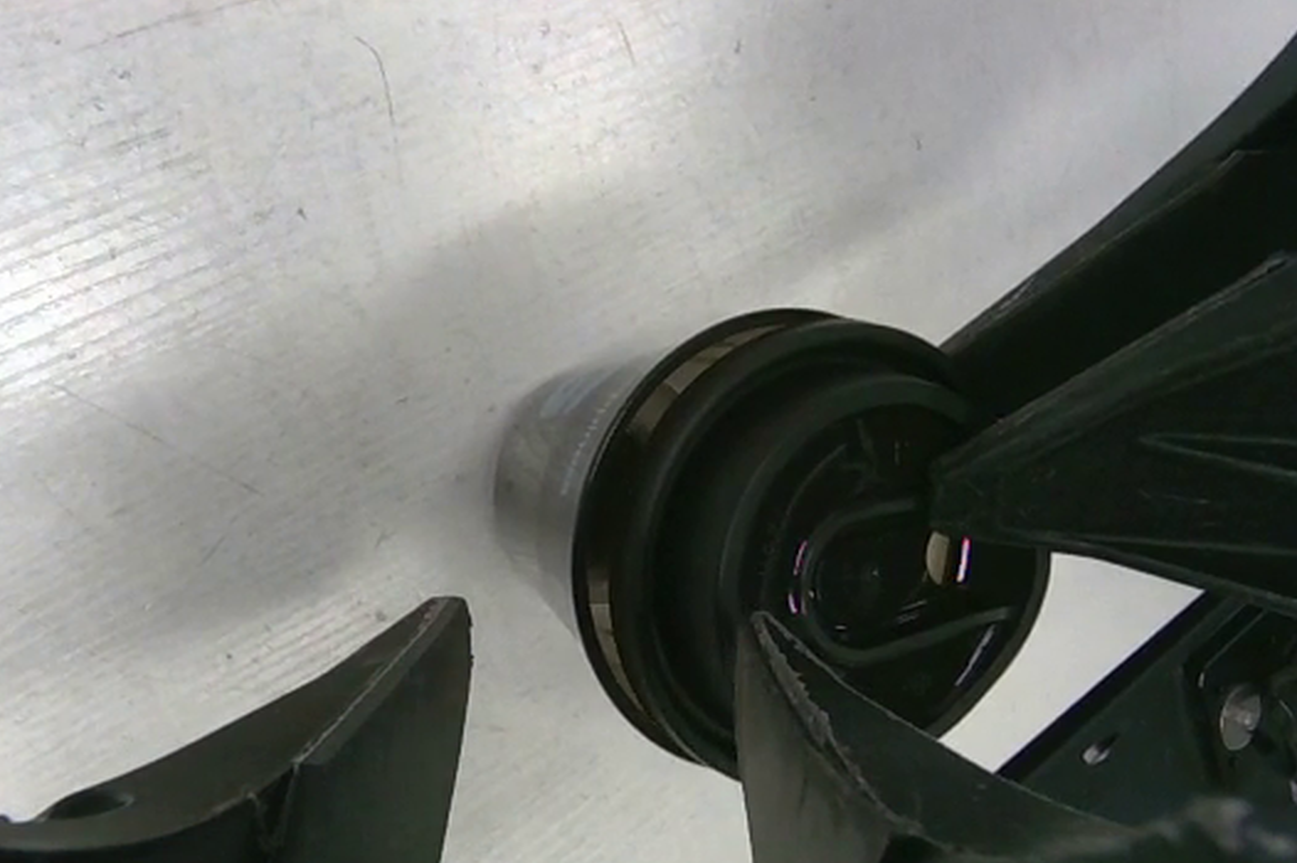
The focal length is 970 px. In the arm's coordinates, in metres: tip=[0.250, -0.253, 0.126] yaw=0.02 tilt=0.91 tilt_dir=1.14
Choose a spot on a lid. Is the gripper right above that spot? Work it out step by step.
Lid: at (834, 528)
Spot straight below the gripper: (404, 546)
Offset right in the picture ≈ 0.041 m
Offset up in the picture ≈ 0.014 m
Picture right, in the arm's axes = (cos(yaw), sin(yaw)) = (cos(0.02), sin(0.02)) = (1.000, 0.020)
Picture up, in the arm's axes = (-sin(yaw), cos(yaw)) = (-0.020, 1.000)
Move = offset right × picture right + offset up × picture up = 0.041 × (1.000, 0.020) + 0.014 × (-0.020, 1.000) = (0.041, 0.015) m
New position = tip + move = (0.250, -0.253) + (0.041, 0.015) = (0.291, -0.238) m
Length of the move = √(0.041² + 0.015²) = 0.044 m
Lined up (within 0.02 m)? 0.044 ≥ 0.02, so no
